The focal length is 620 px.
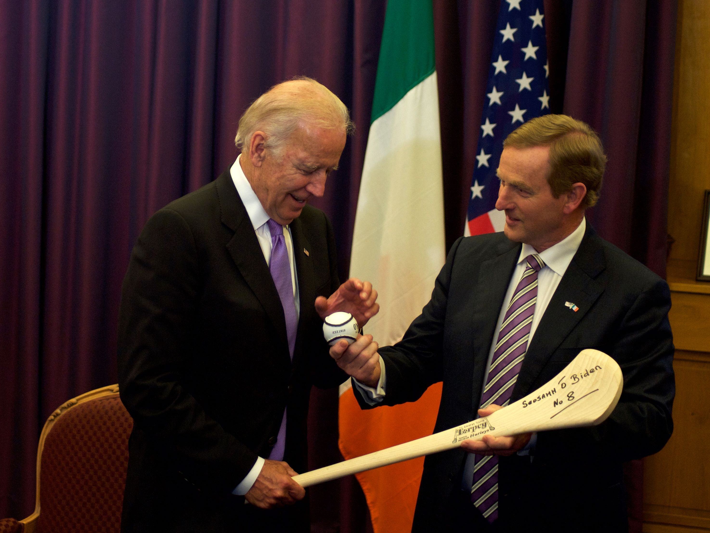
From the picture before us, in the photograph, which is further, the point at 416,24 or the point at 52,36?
the point at 52,36

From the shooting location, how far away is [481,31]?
9.25 ft

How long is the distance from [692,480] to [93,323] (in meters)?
3.10

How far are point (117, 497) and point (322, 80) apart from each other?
6.71ft

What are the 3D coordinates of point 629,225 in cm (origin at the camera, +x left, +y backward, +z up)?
(-118, -266, 18)

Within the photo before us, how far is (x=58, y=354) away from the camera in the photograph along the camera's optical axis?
339 cm

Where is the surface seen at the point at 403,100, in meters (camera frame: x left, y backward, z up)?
(-0.22, -2.80, 0.75)

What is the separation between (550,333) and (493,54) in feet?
4.96

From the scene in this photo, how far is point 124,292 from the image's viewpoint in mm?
1604

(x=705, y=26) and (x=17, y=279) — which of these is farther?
(x=17, y=279)

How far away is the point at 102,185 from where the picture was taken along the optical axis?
10.9 feet

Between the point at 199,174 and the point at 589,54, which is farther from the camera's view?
the point at 199,174

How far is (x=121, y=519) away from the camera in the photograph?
1.89 m

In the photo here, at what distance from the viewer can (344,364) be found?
5.83 ft

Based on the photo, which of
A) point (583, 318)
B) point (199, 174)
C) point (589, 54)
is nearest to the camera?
point (583, 318)

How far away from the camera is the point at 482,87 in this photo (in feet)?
9.35

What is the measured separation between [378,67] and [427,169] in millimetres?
536

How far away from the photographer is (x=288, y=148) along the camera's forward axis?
1.68 m

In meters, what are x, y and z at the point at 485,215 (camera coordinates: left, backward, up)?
(-0.56, -2.65, 0.22)

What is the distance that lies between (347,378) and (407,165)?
1.18 meters

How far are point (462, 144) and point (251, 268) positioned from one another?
1.67m

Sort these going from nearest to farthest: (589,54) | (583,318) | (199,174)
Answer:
(583,318) < (589,54) < (199,174)

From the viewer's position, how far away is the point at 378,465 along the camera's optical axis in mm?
1590
